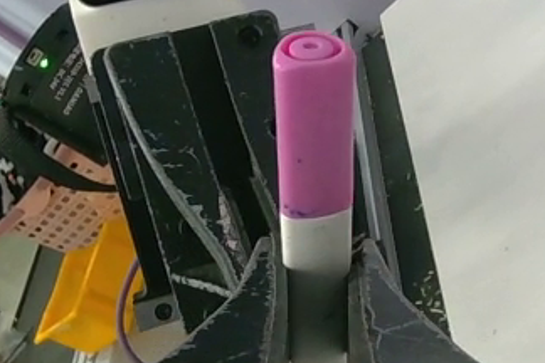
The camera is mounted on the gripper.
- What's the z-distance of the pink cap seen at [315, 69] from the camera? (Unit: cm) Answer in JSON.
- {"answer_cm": 9.3}
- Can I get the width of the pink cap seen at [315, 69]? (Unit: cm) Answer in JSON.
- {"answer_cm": 1.2}
